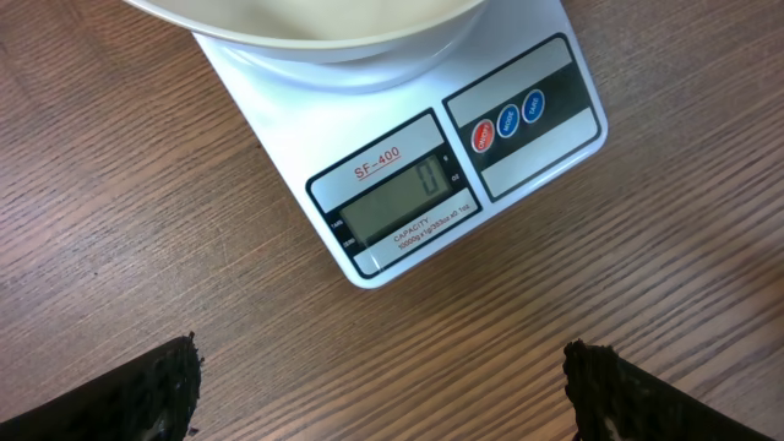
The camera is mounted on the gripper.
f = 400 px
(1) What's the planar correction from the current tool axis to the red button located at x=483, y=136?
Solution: right 4.3 cm, up 2.5 cm
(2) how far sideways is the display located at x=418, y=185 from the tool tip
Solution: right 1.2 cm
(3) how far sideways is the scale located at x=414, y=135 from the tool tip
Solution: right 1.0 cm
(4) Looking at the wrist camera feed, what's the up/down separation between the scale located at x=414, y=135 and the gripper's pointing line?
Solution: up 2.8 cm
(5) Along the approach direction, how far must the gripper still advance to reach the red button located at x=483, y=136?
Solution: about 11.6 cm
